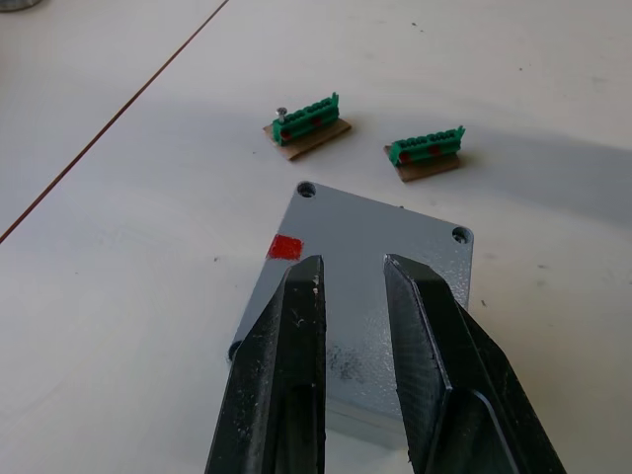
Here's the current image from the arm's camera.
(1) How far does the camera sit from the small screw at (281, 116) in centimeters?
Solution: 22.9 centimeters.
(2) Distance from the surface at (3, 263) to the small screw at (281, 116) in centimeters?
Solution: 16.0 centimeters.
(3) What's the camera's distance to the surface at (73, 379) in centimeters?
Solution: 15.7 centimeters.
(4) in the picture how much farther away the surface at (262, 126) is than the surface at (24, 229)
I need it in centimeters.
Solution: 5.8 centimeters.
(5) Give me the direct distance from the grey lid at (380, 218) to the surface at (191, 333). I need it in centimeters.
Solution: 9.7 centimeters.
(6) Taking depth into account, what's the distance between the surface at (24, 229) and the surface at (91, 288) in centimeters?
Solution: 5.3 centimeters.
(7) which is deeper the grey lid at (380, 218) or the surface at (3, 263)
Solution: The surface at (3, 263).
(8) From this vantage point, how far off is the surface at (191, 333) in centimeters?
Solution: 17.2 centimeters.
